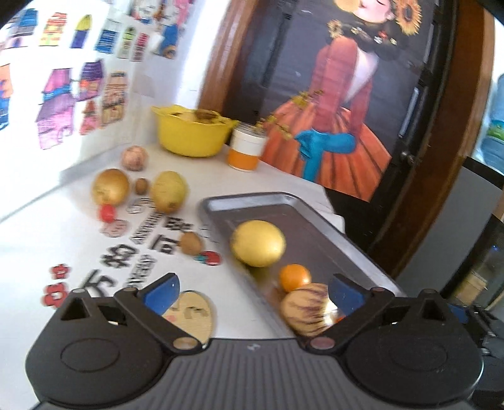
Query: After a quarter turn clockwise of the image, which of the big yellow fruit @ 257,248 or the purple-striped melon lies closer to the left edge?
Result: The purple-striped melon
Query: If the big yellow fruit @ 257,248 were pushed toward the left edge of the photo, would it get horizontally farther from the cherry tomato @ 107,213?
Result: No
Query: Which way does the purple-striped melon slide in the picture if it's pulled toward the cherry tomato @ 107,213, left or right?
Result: Left
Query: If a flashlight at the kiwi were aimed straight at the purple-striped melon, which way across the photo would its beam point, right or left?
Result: Right
